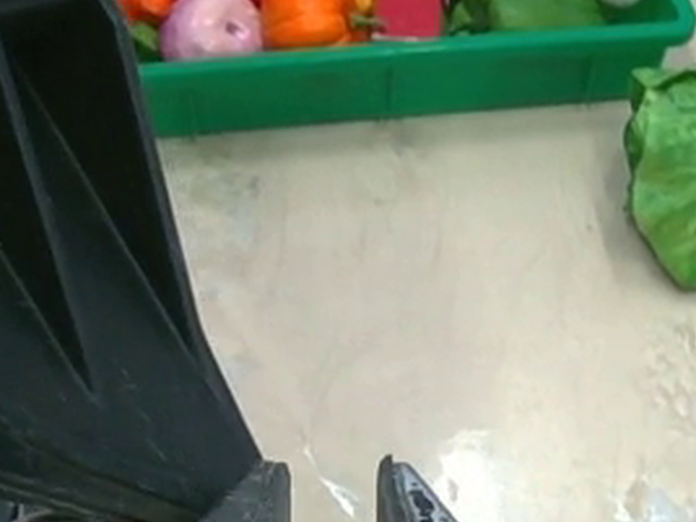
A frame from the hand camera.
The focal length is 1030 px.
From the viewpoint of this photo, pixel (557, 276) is 23 in away.
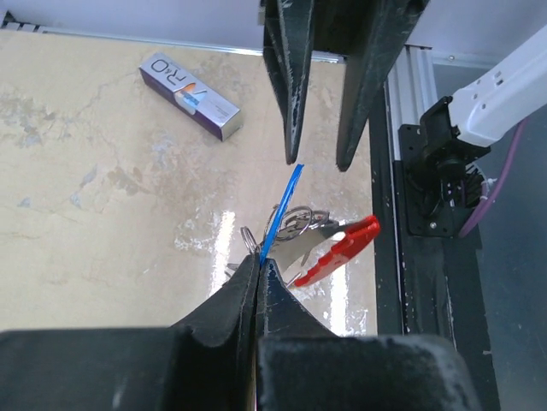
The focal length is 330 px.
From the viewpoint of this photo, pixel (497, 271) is 19 in away.
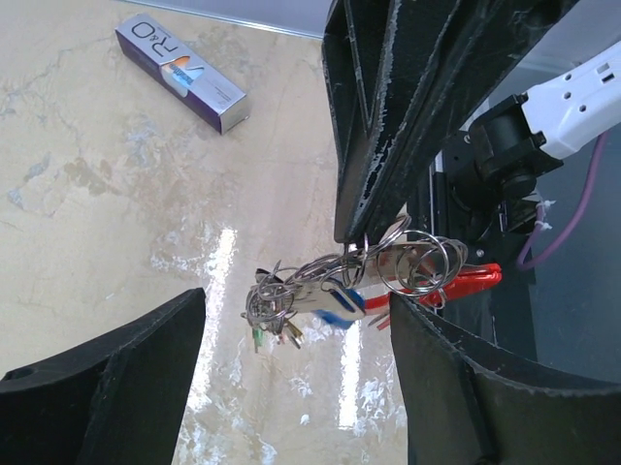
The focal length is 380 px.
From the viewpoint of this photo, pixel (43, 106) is 18 in away.
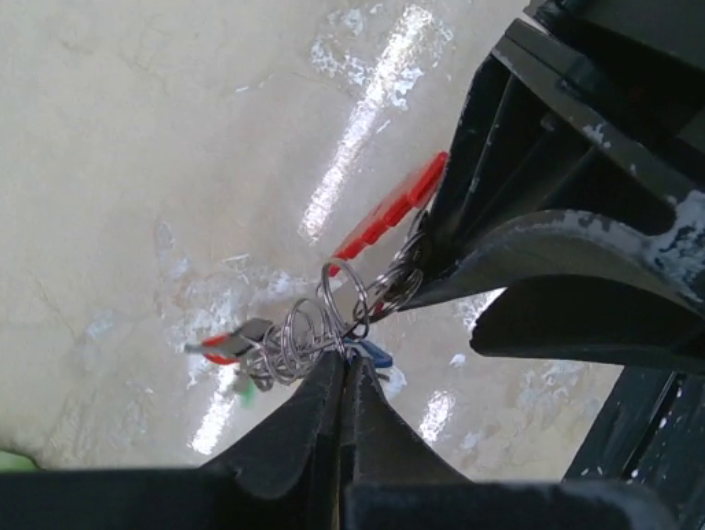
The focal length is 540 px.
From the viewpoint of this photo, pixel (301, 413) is 4 in away.
